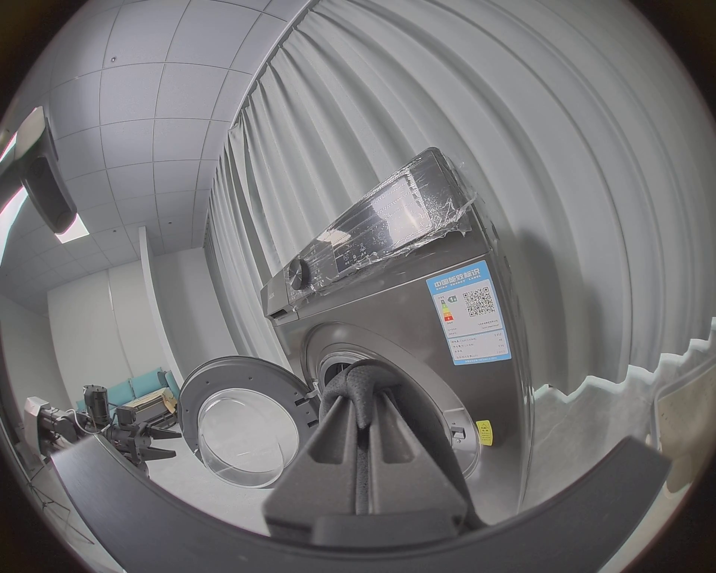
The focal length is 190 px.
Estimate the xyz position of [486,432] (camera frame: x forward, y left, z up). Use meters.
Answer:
(0.194, -0.175, -0.202)

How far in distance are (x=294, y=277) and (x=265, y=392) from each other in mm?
338

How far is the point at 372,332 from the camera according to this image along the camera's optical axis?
290 mm

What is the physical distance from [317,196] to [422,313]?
1.016 metres

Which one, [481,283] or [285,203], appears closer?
[481,283]

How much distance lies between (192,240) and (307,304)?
4590 millimetres

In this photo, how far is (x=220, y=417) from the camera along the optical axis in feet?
1.319

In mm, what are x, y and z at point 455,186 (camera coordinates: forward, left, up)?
(162, -93, 95)

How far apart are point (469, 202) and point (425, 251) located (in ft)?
0.217

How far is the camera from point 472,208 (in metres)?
0.162

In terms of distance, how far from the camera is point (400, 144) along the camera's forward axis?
0.693m

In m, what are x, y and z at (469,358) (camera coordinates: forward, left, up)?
(0.195, -0.126, -0.084)

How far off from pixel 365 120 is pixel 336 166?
0.902ft

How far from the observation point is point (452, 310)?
7.74 inches

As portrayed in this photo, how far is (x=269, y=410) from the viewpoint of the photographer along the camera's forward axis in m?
0.442

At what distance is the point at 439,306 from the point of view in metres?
0.204

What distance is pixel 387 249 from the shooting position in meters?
0.218

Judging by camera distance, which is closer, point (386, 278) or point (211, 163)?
point (386, 278)

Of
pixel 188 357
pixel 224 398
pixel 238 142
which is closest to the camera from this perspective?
pixel 224 398

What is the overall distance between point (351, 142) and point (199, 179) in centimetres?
262.6

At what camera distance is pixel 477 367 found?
19.1 centimetres

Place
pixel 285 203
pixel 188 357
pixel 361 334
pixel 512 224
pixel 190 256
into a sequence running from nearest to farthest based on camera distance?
pixel 361 334 → pixel 512 224 → pixel 285 203 → pixel 188 357 → pixel 190 256

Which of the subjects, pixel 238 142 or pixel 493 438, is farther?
pixel 238 142
